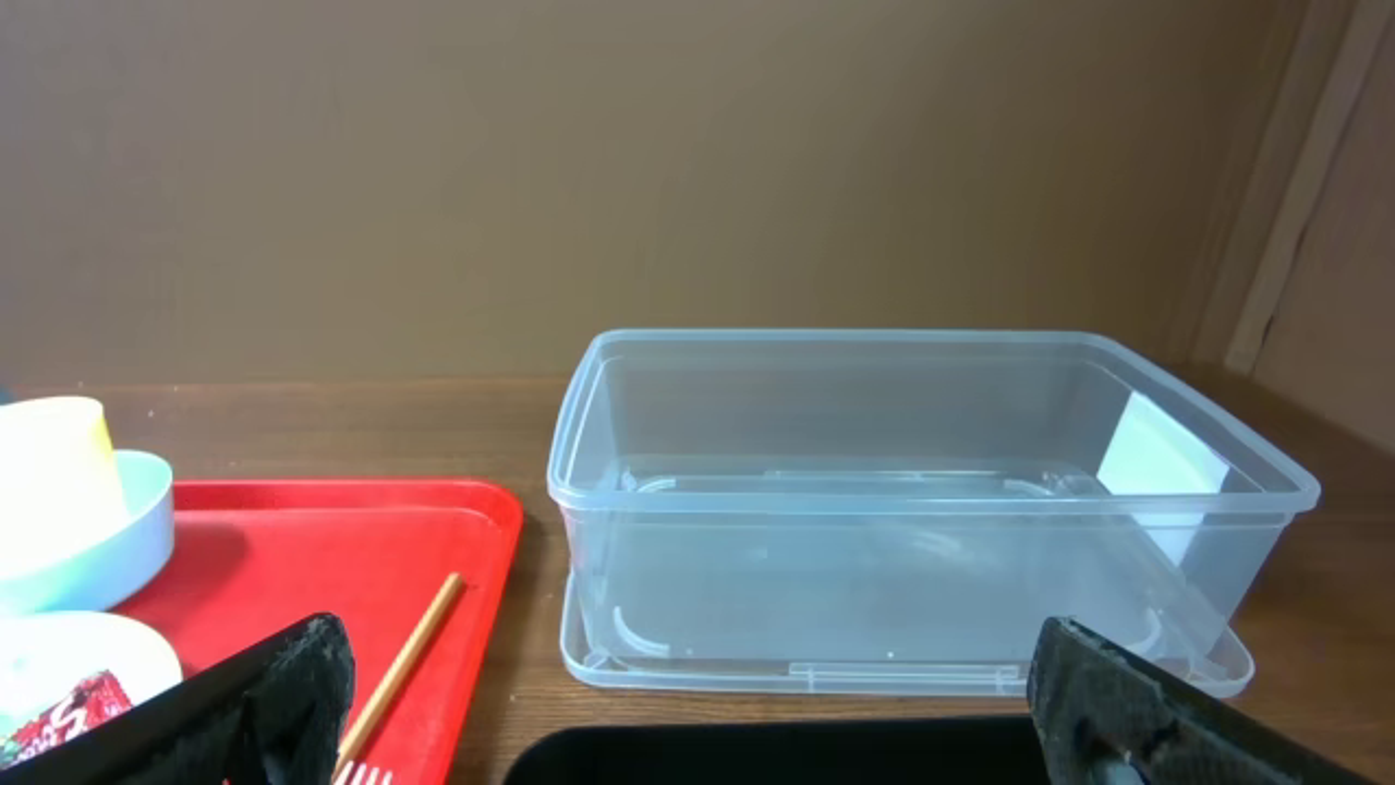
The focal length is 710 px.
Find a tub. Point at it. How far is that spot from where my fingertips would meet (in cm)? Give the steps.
Where the fingertips would meet: at (689, 650), depth ~ 9.5 cm
Tub: at (916, 502), depth ~ 27.2 cm
Forward = object depth - fingertip depth = 27.2 - 9.5 = 17.7 cm
Right of the fingertips ~ 8.7 cm
Down from the fingertips ~ 0.8 cm
Total distance = sqrt(forward**2 + right**2 + down**2) = sqrt(17.7**2 + 8.7**2 + 0.8**2) = 19.7 cm
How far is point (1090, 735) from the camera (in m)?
0.081
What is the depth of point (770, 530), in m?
0.281
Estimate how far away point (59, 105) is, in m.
0.518
